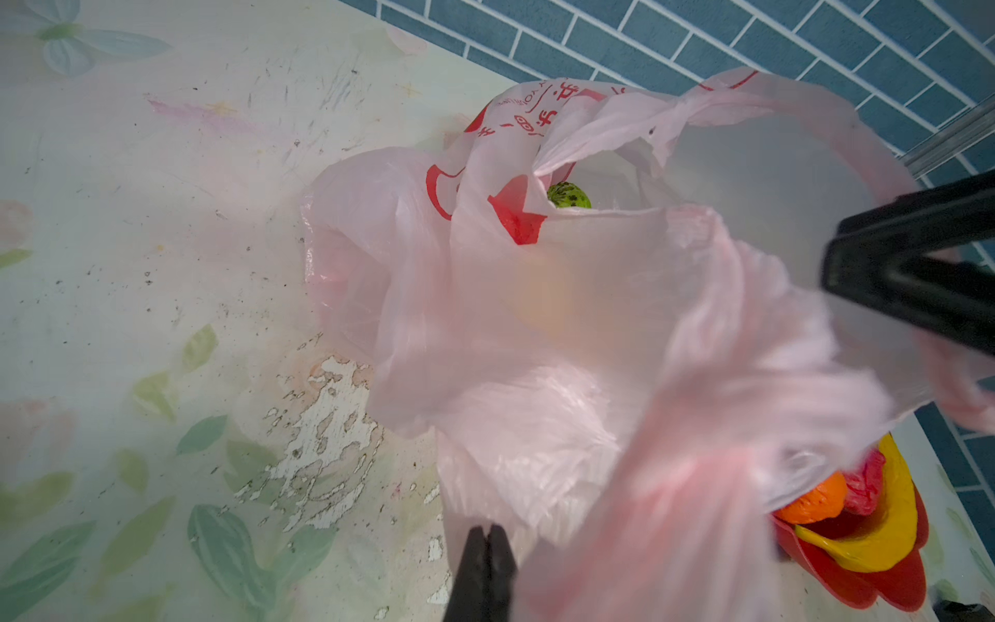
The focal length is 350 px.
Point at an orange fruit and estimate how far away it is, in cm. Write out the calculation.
Location: (820, 504)
Edge pixels: (792, 523), (847, 486)
Size in pixels = sqrt((847 - 792)**2 + (523 - 486)**2) = 66 px
Actual size ~ 5.2 cm
Depth = focal length * actual size / size in pixels = 350 * 5.2 / 66 = 27.6 cm
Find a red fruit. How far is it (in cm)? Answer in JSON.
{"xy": [865, 480], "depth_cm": 30.0}
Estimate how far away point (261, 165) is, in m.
0.304
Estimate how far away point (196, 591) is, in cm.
18.0
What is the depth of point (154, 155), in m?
0.273
